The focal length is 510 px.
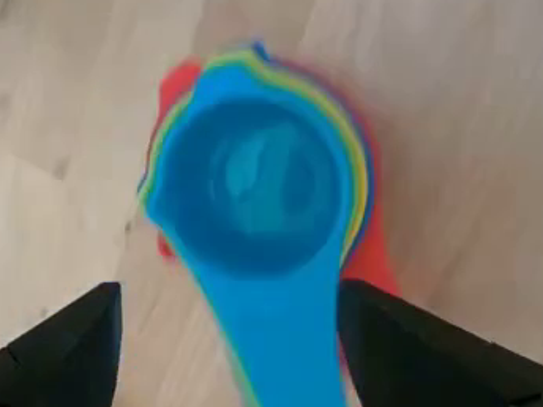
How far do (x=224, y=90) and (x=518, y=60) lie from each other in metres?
0.105

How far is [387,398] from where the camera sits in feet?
0.292

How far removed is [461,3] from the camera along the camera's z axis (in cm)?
19.9

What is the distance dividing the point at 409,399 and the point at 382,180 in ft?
0.470

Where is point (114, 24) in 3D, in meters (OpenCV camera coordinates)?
(-0.077, -0.087, 0.241)

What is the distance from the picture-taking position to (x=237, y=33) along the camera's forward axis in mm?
224

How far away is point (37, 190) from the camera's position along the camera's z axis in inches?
10.68

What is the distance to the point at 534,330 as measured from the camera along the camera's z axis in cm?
21.1

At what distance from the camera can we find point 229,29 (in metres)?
0.225

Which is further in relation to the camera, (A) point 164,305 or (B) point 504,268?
(A) point 164,305

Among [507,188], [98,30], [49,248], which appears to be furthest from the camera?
[49,248]

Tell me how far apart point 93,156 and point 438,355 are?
0.220 m

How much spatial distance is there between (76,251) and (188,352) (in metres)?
0.083

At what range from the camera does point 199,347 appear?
0.842 ft

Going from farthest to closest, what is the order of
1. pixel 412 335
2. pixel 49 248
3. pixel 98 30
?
1. pixel 49 248
2. pixel 98 30
3. pixel 412 335

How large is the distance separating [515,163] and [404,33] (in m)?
0.063

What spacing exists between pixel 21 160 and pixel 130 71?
8.7 cm

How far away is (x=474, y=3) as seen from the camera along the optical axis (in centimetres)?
19.8

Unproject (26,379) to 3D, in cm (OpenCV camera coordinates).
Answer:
(-3.0, 2.2, 5.9)

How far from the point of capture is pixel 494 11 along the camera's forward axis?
19.7 centimetres

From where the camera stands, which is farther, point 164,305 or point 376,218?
point 164,305

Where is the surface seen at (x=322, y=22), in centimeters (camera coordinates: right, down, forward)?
(1.9, -7.3, 21.4)

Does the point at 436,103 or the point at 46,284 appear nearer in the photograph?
the point at 436,103
